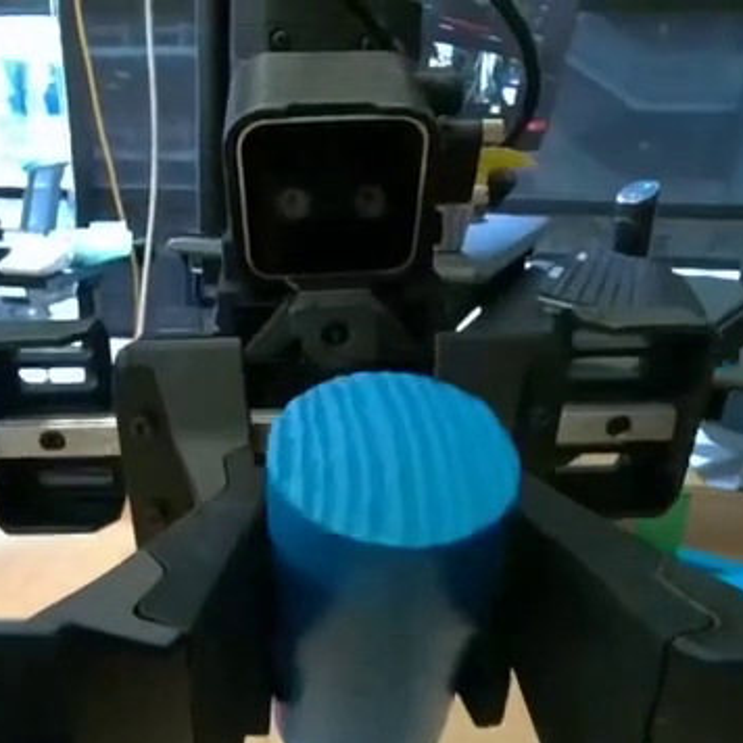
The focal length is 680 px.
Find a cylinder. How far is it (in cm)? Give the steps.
Pixel: (393, 460)
Edges: (274, 562), (501, 562)
Apparent size = 501 - 274 = 227 px
Real size ~ 2.6 cm
Depth = focal length * real size / apparent size = 680 * 2.6 / 227 = 7.8 cm
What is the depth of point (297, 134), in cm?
15.1
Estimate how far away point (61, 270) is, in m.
1.971
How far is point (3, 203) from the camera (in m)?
2.413
